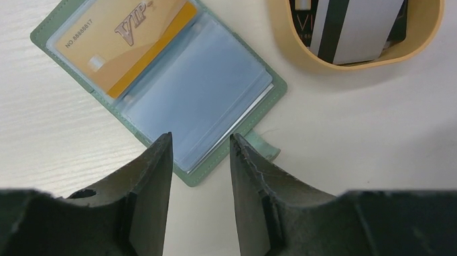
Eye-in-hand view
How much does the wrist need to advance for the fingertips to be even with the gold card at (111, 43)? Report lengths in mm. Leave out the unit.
76
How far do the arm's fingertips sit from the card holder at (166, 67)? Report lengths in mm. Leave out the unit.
74
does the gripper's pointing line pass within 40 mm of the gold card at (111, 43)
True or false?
false
